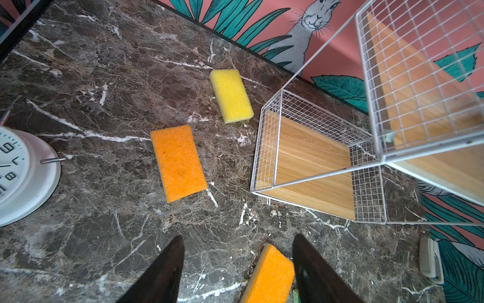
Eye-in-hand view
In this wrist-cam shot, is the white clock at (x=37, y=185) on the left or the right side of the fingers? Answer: left
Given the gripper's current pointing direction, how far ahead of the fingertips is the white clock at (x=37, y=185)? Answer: 106 millimetres
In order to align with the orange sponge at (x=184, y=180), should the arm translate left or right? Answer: left
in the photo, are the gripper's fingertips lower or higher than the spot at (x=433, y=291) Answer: higher
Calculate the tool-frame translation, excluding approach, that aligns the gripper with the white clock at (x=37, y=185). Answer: 249 millimetres to the left, 48 millimetres down
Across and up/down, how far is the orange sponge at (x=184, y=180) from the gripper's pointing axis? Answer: 91 millimetres to the left, 89 millimetres down
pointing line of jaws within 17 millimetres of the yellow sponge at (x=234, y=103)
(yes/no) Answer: yes
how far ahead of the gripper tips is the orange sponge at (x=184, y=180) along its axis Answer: 171 millimetres
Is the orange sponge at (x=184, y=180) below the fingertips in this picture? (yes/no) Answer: no
